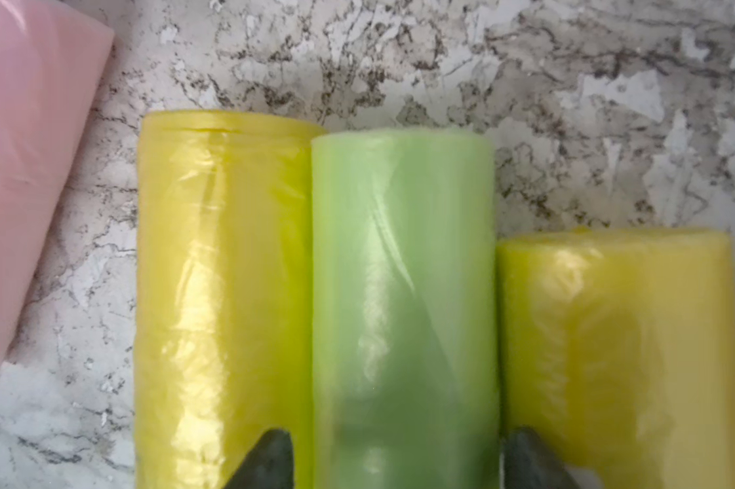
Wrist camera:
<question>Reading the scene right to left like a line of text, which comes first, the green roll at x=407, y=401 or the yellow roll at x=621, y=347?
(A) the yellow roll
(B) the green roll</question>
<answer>(A)</answer>
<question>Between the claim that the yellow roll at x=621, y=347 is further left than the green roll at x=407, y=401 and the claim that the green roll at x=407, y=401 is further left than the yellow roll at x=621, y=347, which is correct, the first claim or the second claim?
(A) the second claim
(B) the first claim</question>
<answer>(A)</answer>
